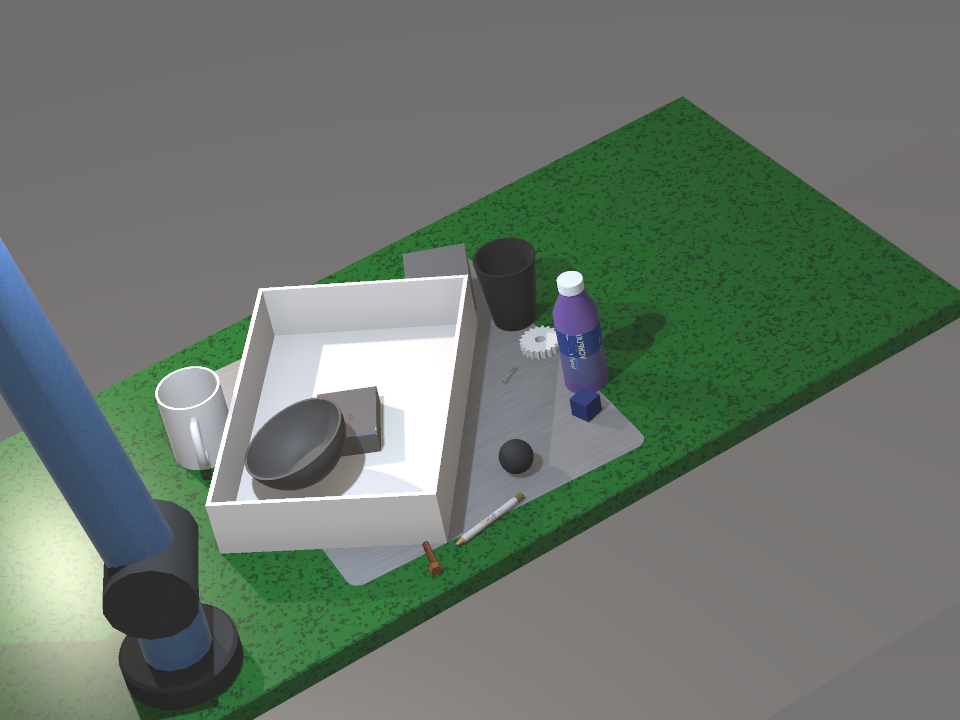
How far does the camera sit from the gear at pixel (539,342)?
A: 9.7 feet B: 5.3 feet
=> A
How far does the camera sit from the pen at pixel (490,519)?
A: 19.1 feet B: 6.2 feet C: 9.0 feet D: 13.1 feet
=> C
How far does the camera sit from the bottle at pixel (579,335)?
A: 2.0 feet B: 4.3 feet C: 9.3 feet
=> C
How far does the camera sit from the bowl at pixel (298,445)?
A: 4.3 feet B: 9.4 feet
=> B
